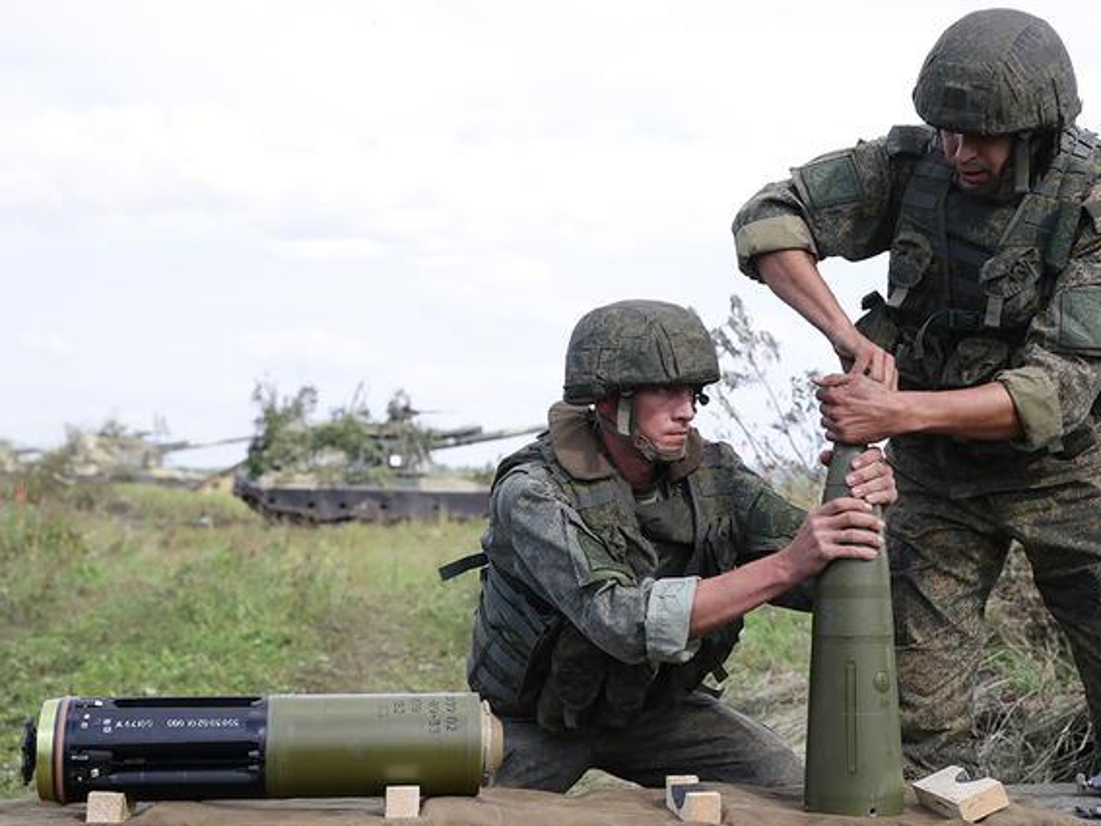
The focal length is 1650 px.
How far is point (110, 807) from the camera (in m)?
3.420
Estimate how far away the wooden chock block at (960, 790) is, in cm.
362.1
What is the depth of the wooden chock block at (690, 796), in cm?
355.1
